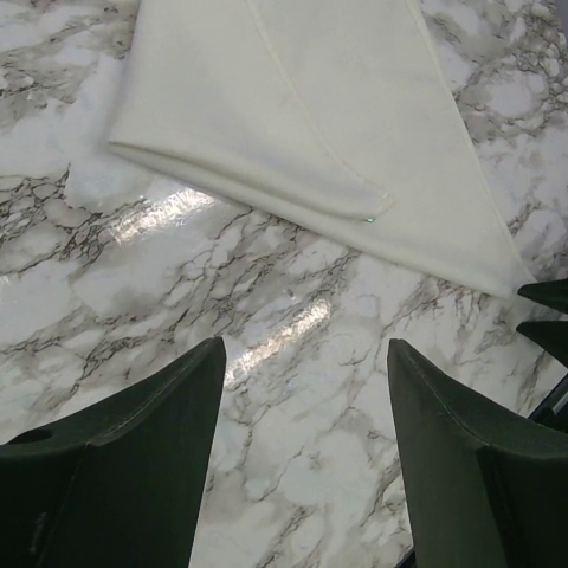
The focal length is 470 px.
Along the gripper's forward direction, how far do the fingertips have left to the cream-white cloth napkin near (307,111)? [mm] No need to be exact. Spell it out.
Two hundred seventy-three millimetres
